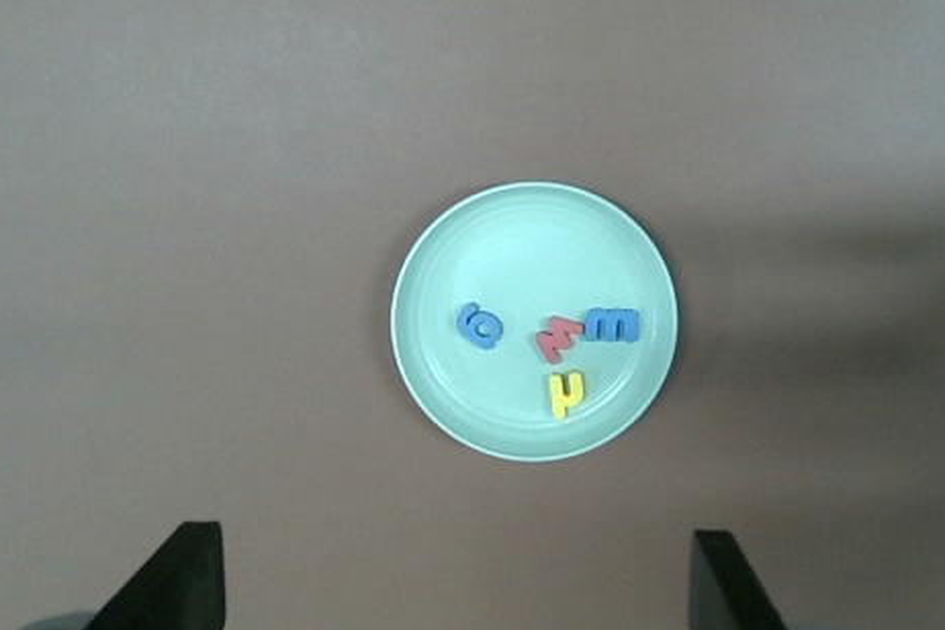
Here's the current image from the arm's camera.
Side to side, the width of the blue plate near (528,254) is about 19.9 centimetres.
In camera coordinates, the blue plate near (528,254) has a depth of 56.7 centimetres.
